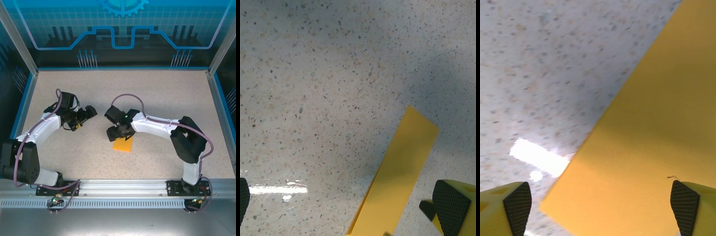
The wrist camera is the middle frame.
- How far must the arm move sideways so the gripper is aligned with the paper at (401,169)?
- Right by 88 mm.
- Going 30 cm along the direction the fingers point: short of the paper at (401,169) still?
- No.
